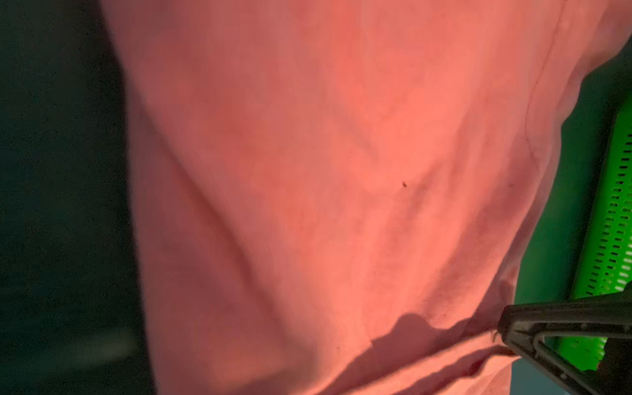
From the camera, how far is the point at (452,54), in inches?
4.3 inches

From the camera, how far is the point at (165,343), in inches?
3.0 inches

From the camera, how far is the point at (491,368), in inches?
6.6 inches

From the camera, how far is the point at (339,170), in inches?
3.6 inches

